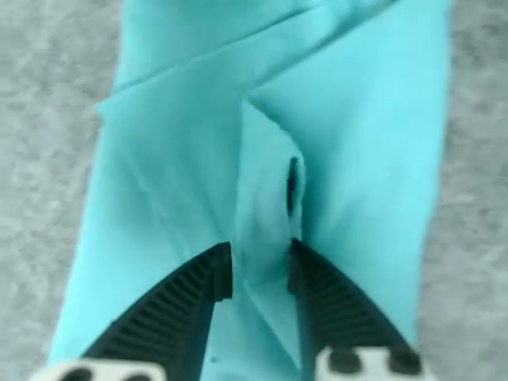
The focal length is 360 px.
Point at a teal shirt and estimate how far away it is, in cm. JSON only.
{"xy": [158, 183], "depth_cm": 13.9}
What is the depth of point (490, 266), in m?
0.130
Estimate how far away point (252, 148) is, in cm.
12.8
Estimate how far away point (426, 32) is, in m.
0.119
